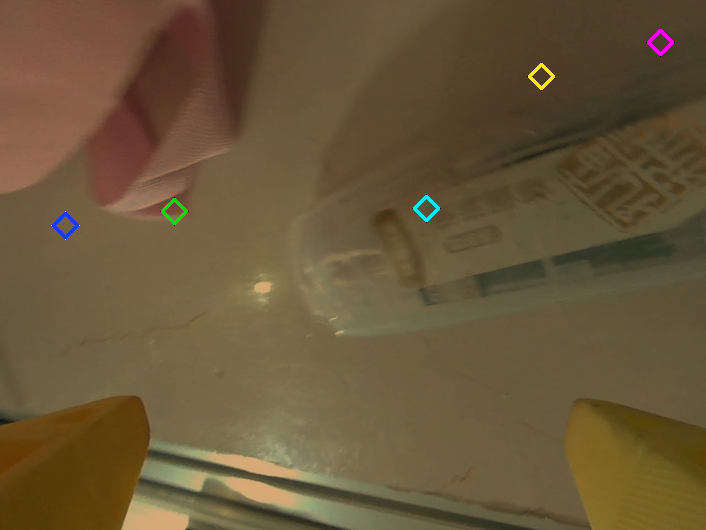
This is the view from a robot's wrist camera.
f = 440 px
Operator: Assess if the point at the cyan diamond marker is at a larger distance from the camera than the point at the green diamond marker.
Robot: No.
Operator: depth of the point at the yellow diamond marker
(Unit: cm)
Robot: Estimated at 9.5cm.
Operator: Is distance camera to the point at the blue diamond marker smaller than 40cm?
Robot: Yes.
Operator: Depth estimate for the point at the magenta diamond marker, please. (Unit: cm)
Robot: That's 8.5cm.
